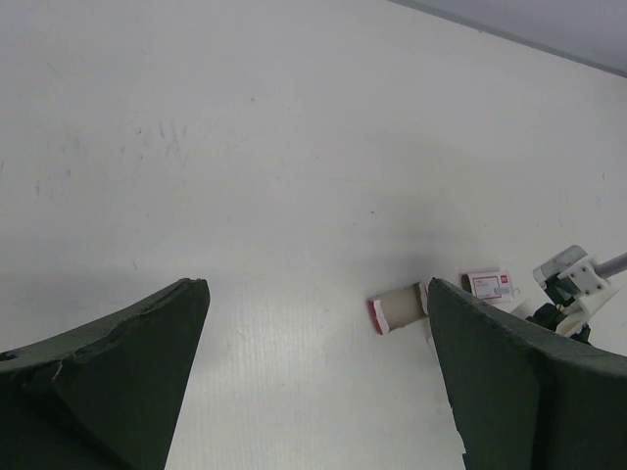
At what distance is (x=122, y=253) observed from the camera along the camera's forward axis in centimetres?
32.6

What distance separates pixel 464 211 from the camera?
1.591 feet

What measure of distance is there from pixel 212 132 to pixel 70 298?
0.192 meters

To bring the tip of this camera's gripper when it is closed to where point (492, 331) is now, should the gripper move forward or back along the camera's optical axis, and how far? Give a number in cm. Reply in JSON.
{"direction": "back", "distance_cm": 5.6}

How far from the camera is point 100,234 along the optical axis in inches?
12.65

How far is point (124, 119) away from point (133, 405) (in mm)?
319

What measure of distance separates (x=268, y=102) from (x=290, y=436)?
1.090 feet

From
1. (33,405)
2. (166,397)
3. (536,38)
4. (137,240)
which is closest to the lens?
(33,405)

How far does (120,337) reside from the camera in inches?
3.46

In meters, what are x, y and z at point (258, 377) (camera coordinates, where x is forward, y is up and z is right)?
(0.351, -0.127, -0.051)

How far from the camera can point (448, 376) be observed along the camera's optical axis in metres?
0.124

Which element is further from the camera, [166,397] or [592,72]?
[592,72]

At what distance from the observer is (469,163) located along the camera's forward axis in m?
0.504

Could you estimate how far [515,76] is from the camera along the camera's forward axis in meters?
0.574

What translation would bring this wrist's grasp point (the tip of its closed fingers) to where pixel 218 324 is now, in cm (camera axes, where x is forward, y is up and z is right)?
(19.6, -5.9, -8.6)

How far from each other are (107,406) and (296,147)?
35.3 cm

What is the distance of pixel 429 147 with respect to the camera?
0.481 meters

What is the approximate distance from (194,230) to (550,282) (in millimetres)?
296

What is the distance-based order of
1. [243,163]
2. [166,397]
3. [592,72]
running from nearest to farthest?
[166,397] → [243,163] → [592,72]

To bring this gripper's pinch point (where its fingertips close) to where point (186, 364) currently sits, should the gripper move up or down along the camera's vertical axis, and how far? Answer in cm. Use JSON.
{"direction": "down", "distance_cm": 2.5}

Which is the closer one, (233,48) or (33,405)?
(33,405)

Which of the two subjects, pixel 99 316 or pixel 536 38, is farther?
pixel 536 38

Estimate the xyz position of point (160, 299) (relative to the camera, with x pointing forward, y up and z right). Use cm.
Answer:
(11.6, -1.8, -4.7)

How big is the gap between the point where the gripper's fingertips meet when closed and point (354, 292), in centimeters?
26.2

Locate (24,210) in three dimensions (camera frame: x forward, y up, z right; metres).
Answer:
(0.303, 0.023, -0.232)

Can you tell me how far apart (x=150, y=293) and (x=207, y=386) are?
0.095 m

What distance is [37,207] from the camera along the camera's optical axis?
30.7cm
